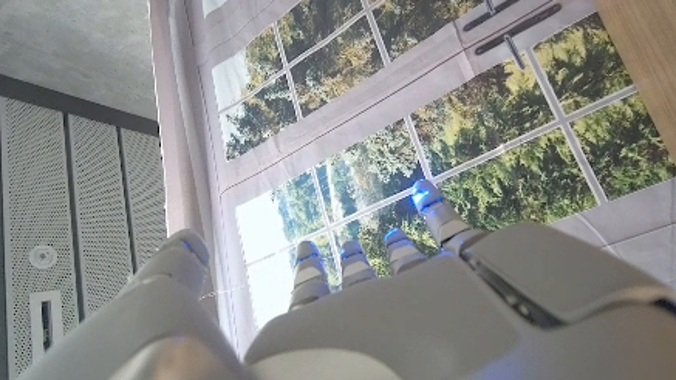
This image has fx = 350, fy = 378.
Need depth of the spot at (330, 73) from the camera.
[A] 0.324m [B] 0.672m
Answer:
B
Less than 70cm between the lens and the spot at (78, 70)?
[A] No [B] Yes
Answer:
A
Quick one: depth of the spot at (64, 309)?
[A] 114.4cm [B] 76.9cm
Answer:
A
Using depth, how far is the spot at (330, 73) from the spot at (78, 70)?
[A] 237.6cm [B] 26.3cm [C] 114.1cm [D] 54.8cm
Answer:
C
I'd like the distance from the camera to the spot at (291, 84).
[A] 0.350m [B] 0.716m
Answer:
B
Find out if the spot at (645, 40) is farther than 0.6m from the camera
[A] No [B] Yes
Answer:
A
